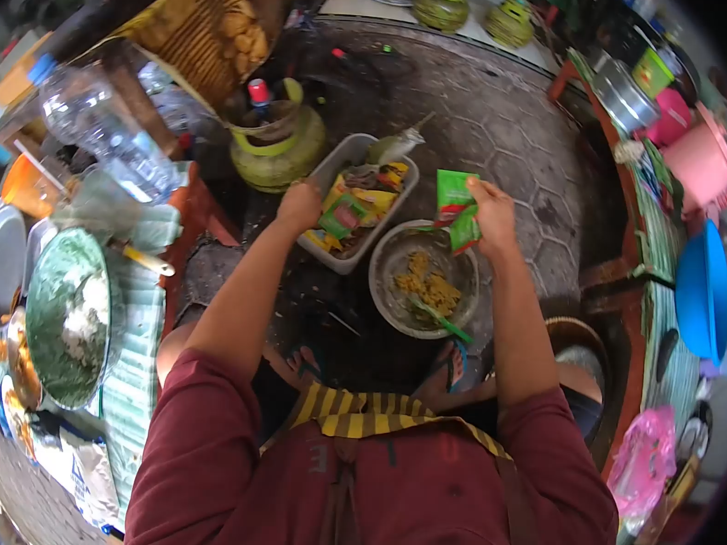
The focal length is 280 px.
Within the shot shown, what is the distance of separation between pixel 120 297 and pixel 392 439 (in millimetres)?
414

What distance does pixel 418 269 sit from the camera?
0.725 metres

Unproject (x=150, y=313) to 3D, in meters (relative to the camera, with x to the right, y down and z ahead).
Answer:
(-0.329, 0.063, 0.345)

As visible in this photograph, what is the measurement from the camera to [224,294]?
0.988 ft

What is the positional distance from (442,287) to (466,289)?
2.54 inches

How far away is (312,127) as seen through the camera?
60.1cm

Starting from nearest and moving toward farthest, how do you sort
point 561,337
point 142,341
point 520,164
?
point 142,341, point 561,337, point 520,164

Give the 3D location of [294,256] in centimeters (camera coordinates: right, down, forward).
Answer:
(-17.5, -4.2, 70.8)

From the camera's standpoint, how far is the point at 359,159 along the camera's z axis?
657 millimetres

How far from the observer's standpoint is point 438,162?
84.9cm

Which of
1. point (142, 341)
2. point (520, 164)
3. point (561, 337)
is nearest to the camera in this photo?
point (142, 341)

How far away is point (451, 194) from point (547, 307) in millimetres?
639

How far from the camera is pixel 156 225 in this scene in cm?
37.4

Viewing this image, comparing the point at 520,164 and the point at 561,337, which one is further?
the point at 520,164

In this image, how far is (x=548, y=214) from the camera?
823 millimetres

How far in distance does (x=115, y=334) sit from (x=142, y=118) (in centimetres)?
34.2

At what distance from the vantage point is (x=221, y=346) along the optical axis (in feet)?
0.861

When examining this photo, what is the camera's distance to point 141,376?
0.320 metres

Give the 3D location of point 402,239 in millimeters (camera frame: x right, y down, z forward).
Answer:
(102, -85, 724)

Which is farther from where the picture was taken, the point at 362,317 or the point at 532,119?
the point at 532,119

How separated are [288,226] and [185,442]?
11.91 inches

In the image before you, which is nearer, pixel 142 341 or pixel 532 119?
pixel 142 341

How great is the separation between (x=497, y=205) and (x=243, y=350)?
1.204 ft
